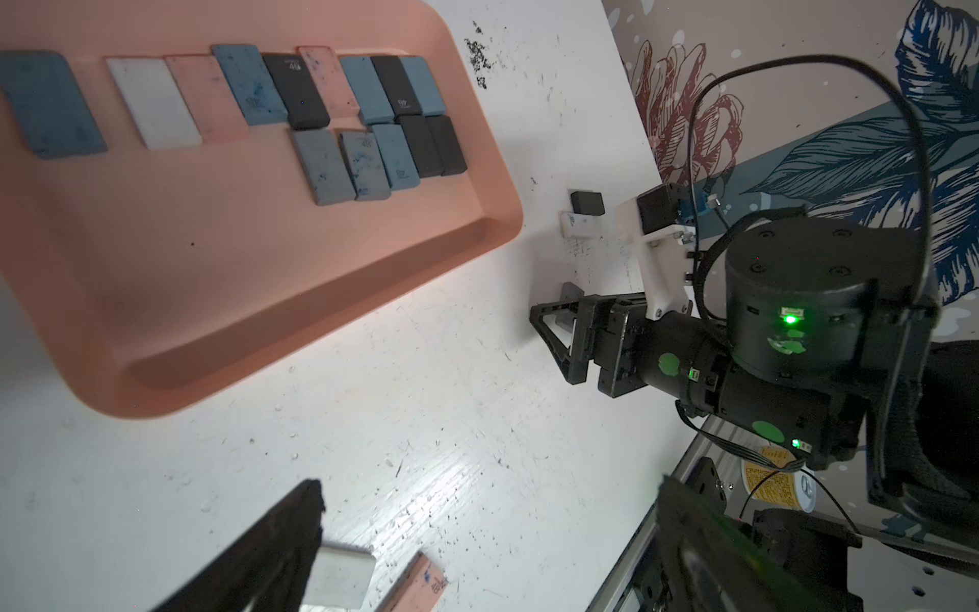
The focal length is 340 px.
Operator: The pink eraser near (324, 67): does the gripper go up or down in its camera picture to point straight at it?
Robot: up
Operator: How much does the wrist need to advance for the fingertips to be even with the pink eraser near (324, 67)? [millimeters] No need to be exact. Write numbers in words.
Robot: two hundred twenty-three millimetres
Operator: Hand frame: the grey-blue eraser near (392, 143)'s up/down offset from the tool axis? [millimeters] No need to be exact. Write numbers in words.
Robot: up by sixty-nine millimetres
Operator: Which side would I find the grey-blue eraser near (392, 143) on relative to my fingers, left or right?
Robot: left
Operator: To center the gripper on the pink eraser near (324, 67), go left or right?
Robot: left
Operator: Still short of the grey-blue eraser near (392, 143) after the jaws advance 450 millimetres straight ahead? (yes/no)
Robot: no
